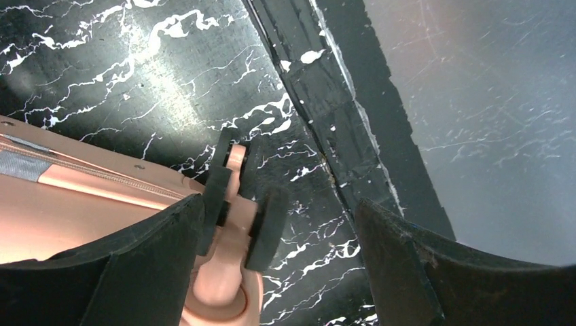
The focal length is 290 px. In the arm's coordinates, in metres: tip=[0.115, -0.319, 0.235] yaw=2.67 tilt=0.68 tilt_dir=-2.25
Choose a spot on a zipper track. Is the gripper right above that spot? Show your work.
Zipper track: pixel (32, 153)
Spot straight below the gripper: (274, 194)
Gap right in the picture ~ -0.162 m
Gap up in the picture ~ 0.014 m
Picture right, in the arm's axes = (cos(yaw), sin(yaw)) = (cos(2.67), sin(2.67)) = (-0.891, 0.454)
Picture up, in the arm's axes = (-sin(yaw), cos(yaw)) = (-0.454, -0.891)
Move = gap right * picture right + gap up * picture up = -0.162 * (-0.891, 0.454) + 0.014 * (-0.454, -0.891) = (0.138, -0.086) m
New position = tip + move = (0.115, -0.319) + (0.138, -0.086) = (0.253, -0.405) m
Length of the move = sqrt(0.138**2 + (-0.086)**2) = 0.163 m
Lined up (within 0.02 m)? 0.163 >= 0.02, so no
